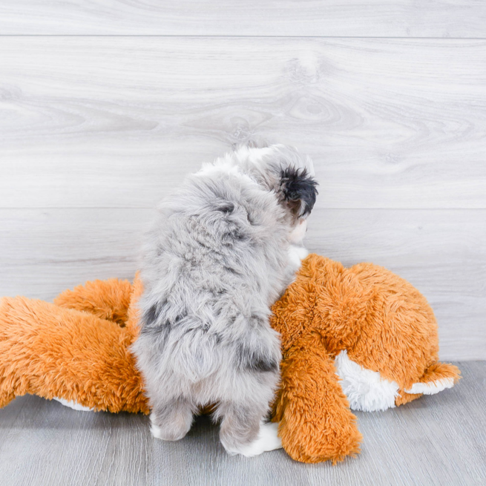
Kindly provide the distance between the fluffy puppy near x=221, y=292 and the orange plush fox toy near x=311, y=317. Answer in m. Reply in plain English.
Answer:
The distance is about 0.134 m.
distance from camera to the fluffy puppy near x=221, y=292? Answer in m. Reply in plain English.
Answer:
0.596 m from the camera.
The orange plush fox toy: more than 2 m from the lens or not? (Y/N)
Answer:
N.
In three-dimensional space, how far apart are the surface at x=93, y=71 and the surface at x=480, y=410? Answer in m. Reply in plain English.
Answer:
Approximately 0.588 m.
What's the distance from my viewpoint to the surface at x=93, y=71? Answer in m. Reply in plain English.
Answer:
The camera is 0.756 m from the surface at x=93, y=71.
Depth of the surface at x=450, y=87 from the viewer? Answer in m. Reply in plain English.
Answer:
0.765 m, roughly.
I'd like to know the distance between the surface at x=406, y=258 and the surface at x=450, y=87. Answer in m. Reply in plain English.
Answer:
Roughly 0.210 m.
If I'm looking through this camera, how far away is the surface at x=480, y=410? Answer in m. Reply in plain English.
Answer:
Close to 0.737 m.
